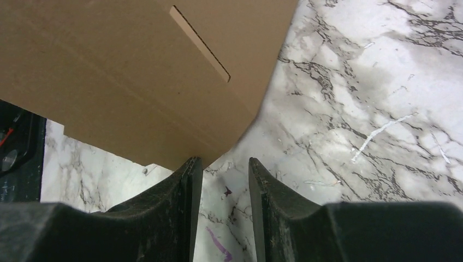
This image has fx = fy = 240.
Input: What's the along-axis gap between the gripper tips and the cardboard near column 145, row 71? Use a full sentence.
Output: Along the tool axis, the cardboard near column 145, row 71 sits beyond the tool tip by 0.9 centimetres.
Input: How far left/right must the TCP travel to sit in line with the cardboard near column 145, row 71? Use a full sentence.
Output: The sideways correction needed to align the end effector with the cardboard near column 145, row 71 is 3.4 centimetres left.
